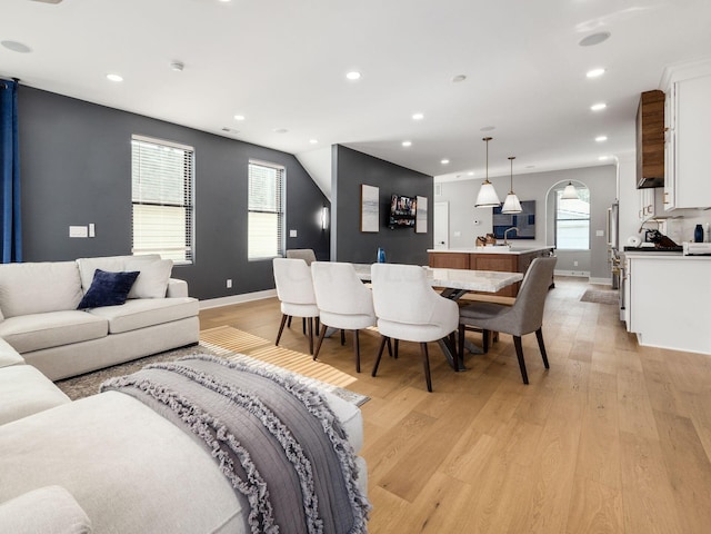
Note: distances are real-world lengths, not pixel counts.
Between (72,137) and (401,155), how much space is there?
474cm

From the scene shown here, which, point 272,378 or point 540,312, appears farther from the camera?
point 540,312

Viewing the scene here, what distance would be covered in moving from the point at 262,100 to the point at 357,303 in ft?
8.70

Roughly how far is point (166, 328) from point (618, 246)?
698 centimetres

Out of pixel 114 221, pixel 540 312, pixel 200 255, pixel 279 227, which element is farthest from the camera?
pixel 279 227

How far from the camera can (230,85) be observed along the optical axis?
11.8ft

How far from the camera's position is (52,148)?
12.7 ft

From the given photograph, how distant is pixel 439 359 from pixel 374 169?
448 centimetres

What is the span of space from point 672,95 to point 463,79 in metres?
1.86

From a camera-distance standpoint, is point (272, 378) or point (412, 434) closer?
point (272, 378)

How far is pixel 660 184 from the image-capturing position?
13.2 ft

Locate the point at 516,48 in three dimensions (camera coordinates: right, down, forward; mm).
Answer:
(1285, -1747, 2891)

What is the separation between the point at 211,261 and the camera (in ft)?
17.7

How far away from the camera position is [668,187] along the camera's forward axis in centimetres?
344

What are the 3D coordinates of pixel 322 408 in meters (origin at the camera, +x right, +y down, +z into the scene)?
(-0.09, 0.40, 1.01)

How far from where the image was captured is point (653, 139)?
364cm

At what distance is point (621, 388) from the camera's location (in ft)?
8.13

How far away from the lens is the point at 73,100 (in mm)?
4000

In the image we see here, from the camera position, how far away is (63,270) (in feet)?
10.2

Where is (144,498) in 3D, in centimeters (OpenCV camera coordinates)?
(-39, 43, 68)

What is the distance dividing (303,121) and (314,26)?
2.14 m

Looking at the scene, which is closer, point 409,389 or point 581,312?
point 409,389

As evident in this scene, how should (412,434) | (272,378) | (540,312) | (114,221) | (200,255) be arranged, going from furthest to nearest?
(200,255)
(114,221)
(540,312)
(412,434)
(272,378)
